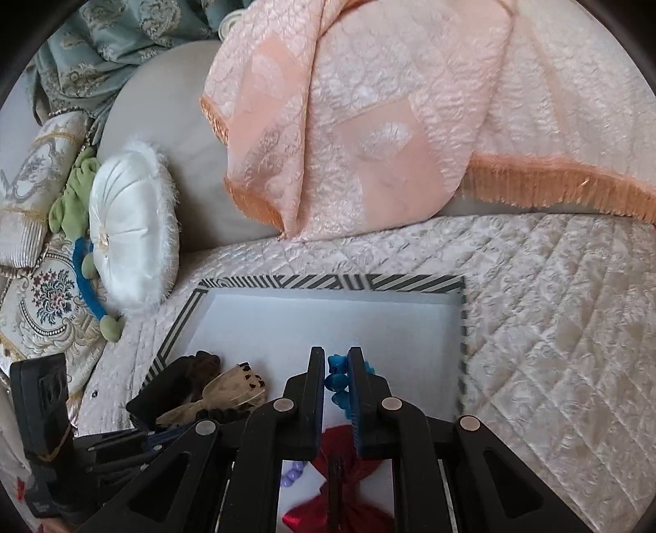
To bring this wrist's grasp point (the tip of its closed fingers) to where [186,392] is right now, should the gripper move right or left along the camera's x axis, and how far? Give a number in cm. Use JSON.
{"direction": "left", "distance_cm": 16.7}

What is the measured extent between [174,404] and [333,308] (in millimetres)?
216

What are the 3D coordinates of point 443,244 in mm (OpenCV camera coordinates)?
(122, -50, 251)

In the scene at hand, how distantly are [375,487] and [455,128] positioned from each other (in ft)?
0.969

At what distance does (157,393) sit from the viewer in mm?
224

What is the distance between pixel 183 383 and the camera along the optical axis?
0.778 feet

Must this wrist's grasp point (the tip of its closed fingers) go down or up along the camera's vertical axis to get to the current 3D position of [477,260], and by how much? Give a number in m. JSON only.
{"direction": "up", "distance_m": 0.067}

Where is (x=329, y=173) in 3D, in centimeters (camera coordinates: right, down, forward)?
(-0.1, -14.5, 28.8)

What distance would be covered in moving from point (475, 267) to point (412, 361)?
11.3cm

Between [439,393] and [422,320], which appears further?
[422,320]

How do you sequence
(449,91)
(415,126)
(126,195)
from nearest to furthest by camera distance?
(449,91), (415,126), (126,195)

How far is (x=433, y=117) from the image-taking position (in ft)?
0.586

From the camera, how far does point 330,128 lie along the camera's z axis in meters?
0.247

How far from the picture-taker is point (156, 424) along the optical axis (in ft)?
0.605

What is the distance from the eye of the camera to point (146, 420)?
209 mm

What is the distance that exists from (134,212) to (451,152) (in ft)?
1.580

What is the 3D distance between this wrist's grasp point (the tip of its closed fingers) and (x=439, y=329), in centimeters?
10.4

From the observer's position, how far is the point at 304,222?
1.132ft

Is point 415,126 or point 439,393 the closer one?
point 439,393

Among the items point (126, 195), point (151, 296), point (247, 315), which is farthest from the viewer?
point (151, 296)

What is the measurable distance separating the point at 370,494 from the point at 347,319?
152 millimetres

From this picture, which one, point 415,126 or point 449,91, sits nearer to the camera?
point 449,91

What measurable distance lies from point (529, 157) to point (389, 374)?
0.806ft

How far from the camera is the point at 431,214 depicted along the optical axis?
26.7 centimetres

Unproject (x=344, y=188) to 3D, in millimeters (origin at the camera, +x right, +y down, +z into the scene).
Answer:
(17, -125, 290)

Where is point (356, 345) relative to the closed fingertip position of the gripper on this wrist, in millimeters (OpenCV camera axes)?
(21, 10, 81)

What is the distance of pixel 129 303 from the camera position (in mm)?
415
